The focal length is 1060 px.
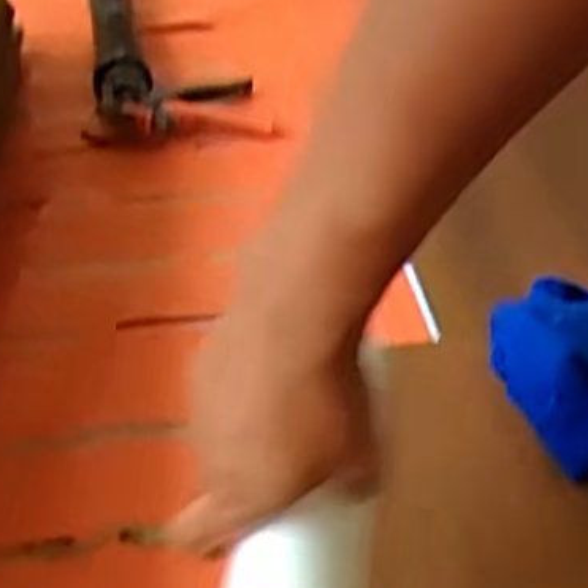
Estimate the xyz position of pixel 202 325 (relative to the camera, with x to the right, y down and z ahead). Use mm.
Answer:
(-74, 26, 863)

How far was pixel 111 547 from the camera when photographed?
26.48 inches

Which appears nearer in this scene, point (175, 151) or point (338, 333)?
point (338, 333)

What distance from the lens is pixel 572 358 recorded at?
0.705 m

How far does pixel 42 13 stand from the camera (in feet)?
4.411

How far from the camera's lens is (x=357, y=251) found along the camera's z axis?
399 millimetres

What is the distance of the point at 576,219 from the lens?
97.3cm

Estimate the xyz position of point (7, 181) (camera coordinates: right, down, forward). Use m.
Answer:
(-0.296, -0.116, 1.127)

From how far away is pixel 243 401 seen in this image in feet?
1.440

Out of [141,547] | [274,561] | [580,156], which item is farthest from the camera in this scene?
[580,156]

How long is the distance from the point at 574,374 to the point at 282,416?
1.096 ft

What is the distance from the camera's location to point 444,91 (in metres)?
0.374

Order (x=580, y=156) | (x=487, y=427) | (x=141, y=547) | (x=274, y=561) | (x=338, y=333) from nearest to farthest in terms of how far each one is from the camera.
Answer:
(x=338, y=333)
(x=274, y=561)
(x=141, y=547)
(x=487, y=427)
(x=580, y=156)

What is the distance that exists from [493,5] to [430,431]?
1.605ft

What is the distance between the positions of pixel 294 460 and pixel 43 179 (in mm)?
700

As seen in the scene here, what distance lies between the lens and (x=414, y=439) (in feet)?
2.641

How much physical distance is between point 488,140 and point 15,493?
50.9cm

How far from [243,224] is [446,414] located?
30.2cm

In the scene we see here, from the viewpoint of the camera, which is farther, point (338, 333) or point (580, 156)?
point (580, 156)

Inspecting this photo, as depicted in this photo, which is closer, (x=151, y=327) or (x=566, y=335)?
(x=566, y=335)

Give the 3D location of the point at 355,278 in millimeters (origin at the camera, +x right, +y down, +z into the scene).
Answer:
(24, -6, 406)

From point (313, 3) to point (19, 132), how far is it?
503mm

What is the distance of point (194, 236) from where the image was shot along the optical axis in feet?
3.330
